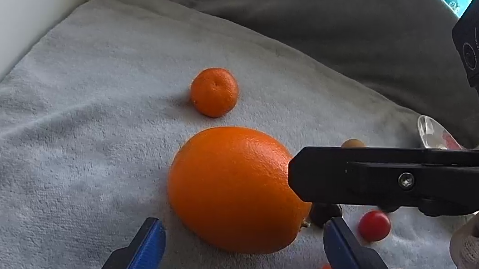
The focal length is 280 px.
Prompt: If air were blown at the dark grey pillow near (x=362, y=16) from the photo's middle outward, which way would the dark grey pillow near (x=362, y=16) be pushed, right or left?
Response: right

Prompt: Which way, right or left, should you tell someone standing in front of the camera and facing it to turn so the dark grey pillow near (x=362, y=16) is straight ahead?
Response: left

